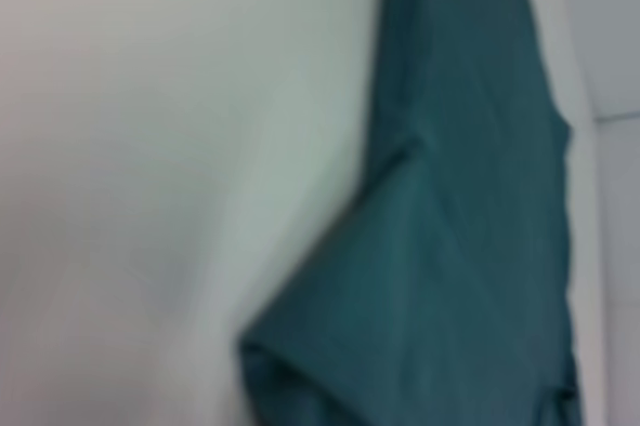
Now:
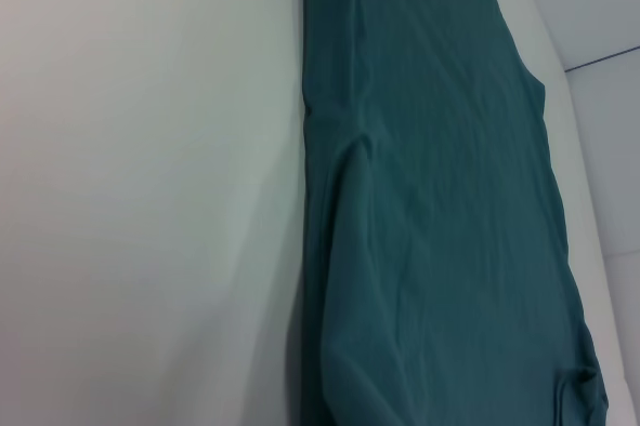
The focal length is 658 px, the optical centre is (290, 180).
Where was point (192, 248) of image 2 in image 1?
[283, 194]
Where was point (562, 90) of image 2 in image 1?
[587, 136]
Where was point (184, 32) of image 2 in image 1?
[297, 27]
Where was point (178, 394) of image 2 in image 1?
[263, 297]
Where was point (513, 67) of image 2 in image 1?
[546, 106]
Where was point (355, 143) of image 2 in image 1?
[410, 142]
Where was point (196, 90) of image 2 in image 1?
[299, 73]
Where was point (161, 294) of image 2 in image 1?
[260, 222]
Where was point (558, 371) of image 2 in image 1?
[543, 386]
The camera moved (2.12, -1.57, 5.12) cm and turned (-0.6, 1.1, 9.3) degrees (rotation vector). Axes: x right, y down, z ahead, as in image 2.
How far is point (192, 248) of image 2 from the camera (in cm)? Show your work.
Same point in image 1: (283, 194)
Lens distortion: small
With the camera's turn undone = (283, 194) rotated by (0.6, -1.1, -9.3) degrees = (272, 189)
Shift in x = 272 - 192 = 80 px
Pixels from centre = 272 - 290 = -18 px
Depth = (focal length × move right - pixels from centre × move ahead) / shift = (658 × 2.12 - (-18) × 5.12) / 80 = (1394.96 - (-92.16)) / 80 = 1487.12 / 80 = 18.6 cm
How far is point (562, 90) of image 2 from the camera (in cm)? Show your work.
Same point in image 1: (587, 136)
Lens distortion: small
With the camera's turn undone = (587, 136) rotated by (0.6, -1.1, -9.3) degrees = (561, 83)
Shift in y = 83 - 90 = -7 px, too small to triangulate
Depth ≈ 108.5 cm
